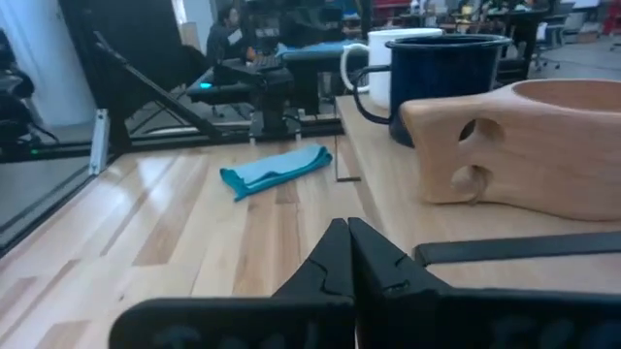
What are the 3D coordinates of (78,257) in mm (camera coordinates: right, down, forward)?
(-303, 105, 405)

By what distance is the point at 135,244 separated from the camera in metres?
0.423

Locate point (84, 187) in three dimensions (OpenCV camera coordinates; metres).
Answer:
(-0.424, 0.021, 0.585)

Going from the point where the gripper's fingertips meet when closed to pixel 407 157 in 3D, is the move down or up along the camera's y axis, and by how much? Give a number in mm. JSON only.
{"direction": "up", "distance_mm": 35}

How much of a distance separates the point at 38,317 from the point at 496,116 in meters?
0.450

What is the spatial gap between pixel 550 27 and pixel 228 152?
5104mm

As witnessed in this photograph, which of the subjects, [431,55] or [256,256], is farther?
[256,256]

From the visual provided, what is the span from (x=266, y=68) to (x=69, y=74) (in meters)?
3.678

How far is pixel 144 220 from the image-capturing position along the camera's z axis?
1.561ft

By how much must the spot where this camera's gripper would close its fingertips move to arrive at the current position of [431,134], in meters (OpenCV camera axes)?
(0.057, -0.042, 0.068)

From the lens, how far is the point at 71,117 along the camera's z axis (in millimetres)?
3410

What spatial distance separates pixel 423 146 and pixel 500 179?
53 millimetres

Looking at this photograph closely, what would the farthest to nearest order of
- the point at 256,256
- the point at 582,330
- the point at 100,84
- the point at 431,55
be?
1. the point at 100,84
2. the point at 256,256
3. the point at 431,55
4. the point at 582,330

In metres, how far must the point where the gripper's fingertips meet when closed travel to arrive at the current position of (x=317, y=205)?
0.377

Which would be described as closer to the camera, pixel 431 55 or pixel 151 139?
pixel 431 55

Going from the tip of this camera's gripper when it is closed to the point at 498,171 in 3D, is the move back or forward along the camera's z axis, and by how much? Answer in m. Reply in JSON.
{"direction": "forward", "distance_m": 0.076}

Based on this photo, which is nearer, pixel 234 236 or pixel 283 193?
pixel 234 236

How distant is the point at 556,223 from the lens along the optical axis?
180mm

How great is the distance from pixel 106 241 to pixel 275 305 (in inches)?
19.31

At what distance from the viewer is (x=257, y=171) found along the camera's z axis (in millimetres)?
565

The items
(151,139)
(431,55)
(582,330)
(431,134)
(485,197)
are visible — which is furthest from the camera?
(151,139)

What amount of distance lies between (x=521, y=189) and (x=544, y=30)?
5266 mm

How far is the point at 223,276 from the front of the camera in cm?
36.2

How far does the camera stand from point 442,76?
25.2cm

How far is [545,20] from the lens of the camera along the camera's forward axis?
4040mm

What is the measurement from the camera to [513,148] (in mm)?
176

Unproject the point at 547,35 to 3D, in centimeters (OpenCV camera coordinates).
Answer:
(312.9, -186.8, 413.0)
